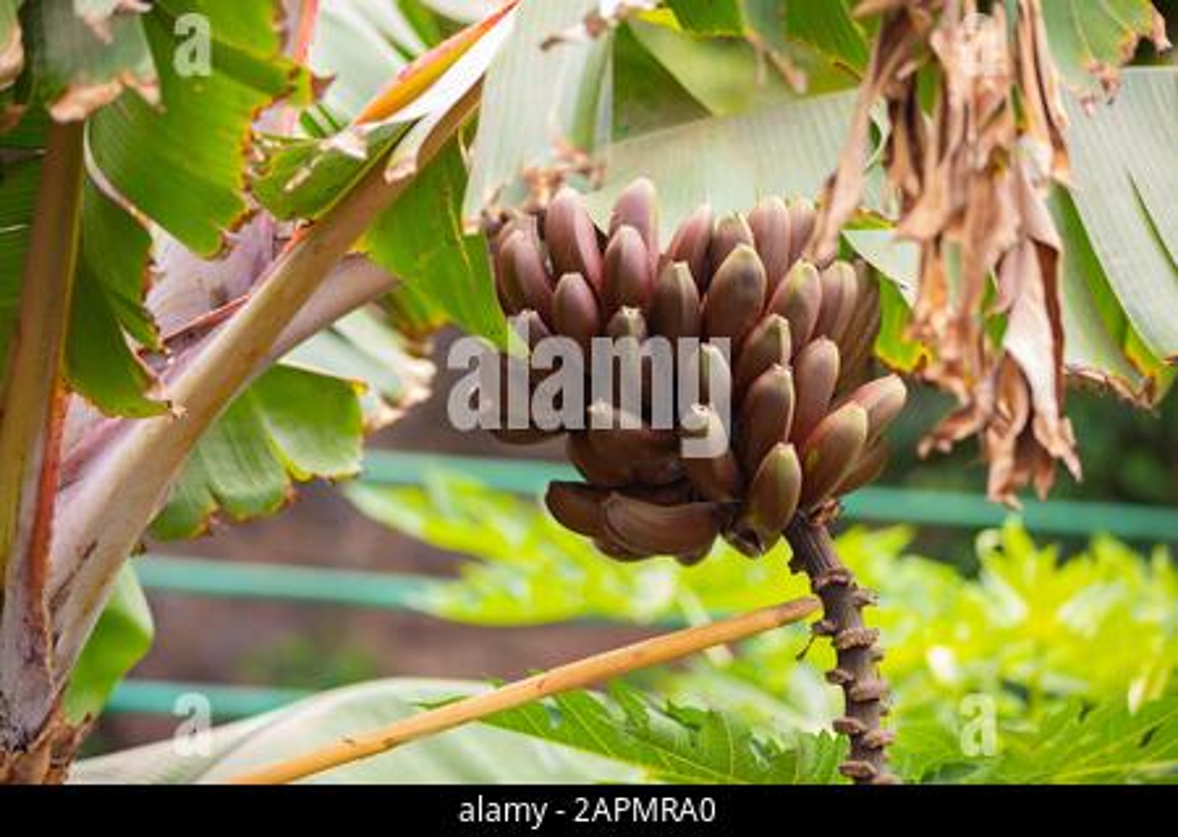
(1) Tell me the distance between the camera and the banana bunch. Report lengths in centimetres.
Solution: It's roughly 234 centimetres from the lens.
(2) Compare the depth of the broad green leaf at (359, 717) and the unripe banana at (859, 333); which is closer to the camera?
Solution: The closer one is the unripe banana.
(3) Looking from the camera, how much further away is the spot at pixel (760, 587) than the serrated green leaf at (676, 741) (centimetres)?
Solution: Looks like 163 centimetres.
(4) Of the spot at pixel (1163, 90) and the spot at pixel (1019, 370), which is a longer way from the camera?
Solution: The spot at pixel (1163, 90) sits farther back.
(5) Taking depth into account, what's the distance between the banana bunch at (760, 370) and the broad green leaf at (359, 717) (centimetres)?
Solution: approx 114 centimetres
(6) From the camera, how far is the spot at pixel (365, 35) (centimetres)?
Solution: The depth is 324 centimetres.
